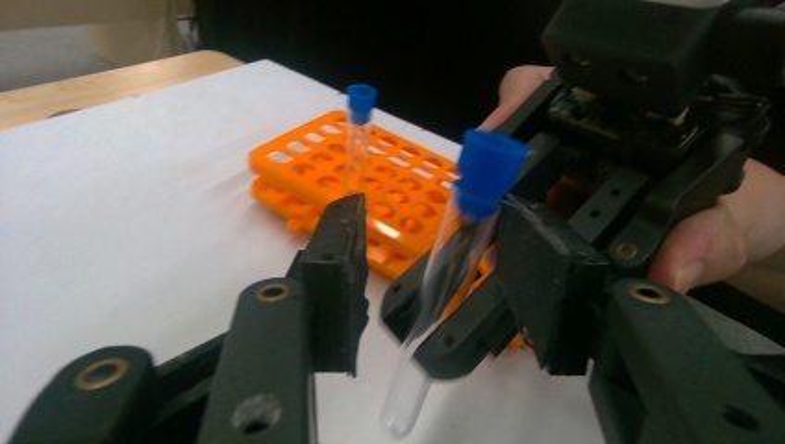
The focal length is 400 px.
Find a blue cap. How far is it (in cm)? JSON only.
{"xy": [495, 152], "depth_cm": 9.4}
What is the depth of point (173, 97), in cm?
42.2
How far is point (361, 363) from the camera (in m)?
0.241
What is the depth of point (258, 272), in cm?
27.4
